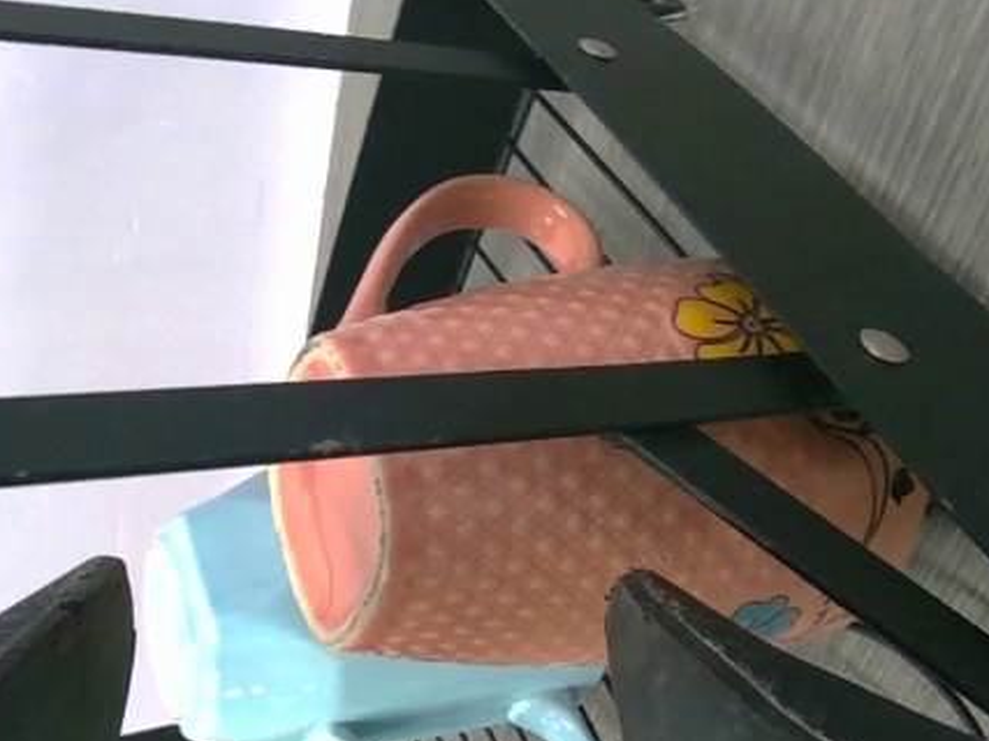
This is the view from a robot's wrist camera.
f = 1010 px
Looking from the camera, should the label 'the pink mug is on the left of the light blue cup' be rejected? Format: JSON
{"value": "yes"}
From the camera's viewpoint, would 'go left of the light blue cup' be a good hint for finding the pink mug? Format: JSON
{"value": "no"}
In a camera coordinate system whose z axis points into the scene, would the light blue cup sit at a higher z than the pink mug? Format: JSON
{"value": "yes"}
